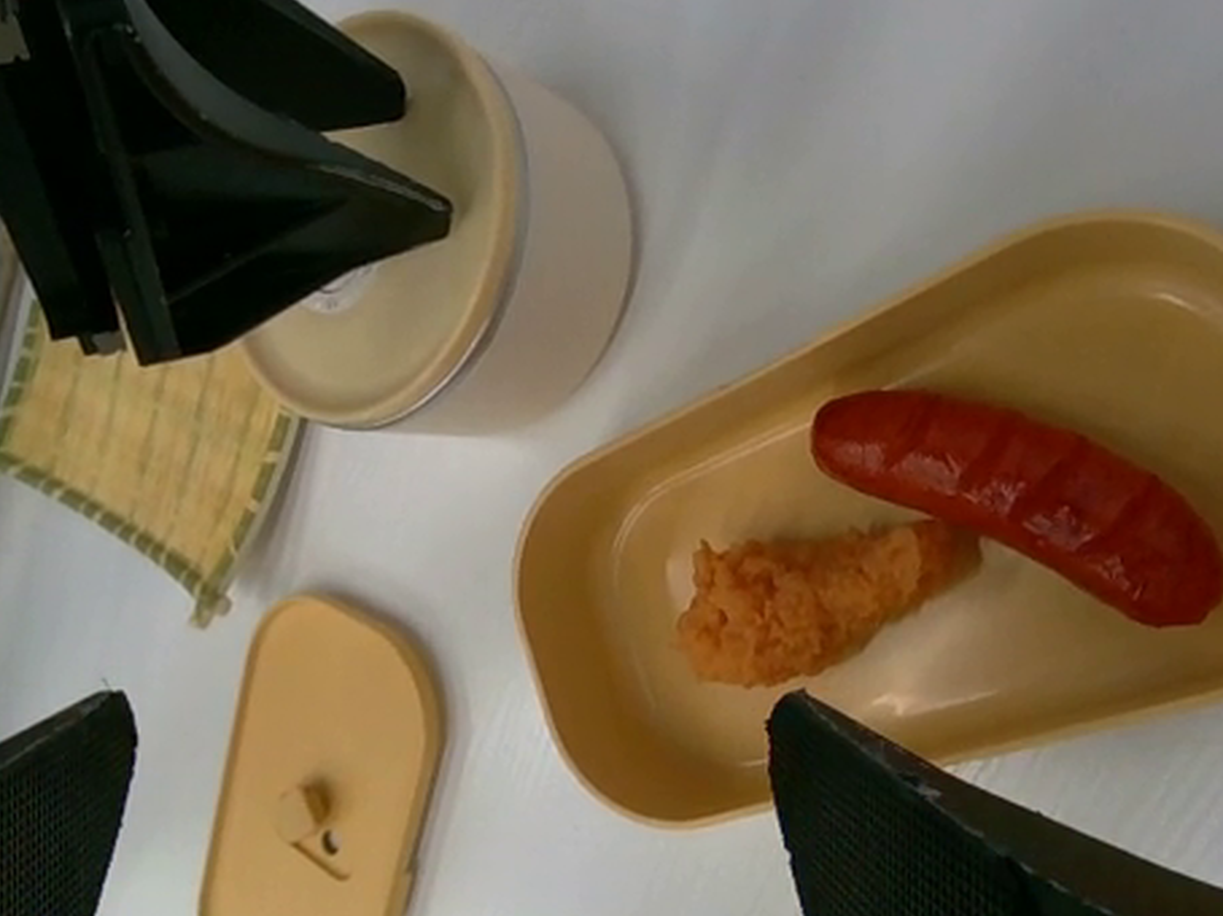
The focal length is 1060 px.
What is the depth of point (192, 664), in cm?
47.0
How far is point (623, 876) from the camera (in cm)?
32.9
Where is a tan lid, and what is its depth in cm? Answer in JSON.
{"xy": [338, 734], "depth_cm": 40.3}
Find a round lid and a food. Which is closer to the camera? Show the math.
Round lid: at (373, 343), depth: about 29.7 cm
Food: at (976, 464), depth: about 23.2 cm
Compare the depths: 23.2 < 29.7
Closer to the camera: food
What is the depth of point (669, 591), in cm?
31.1
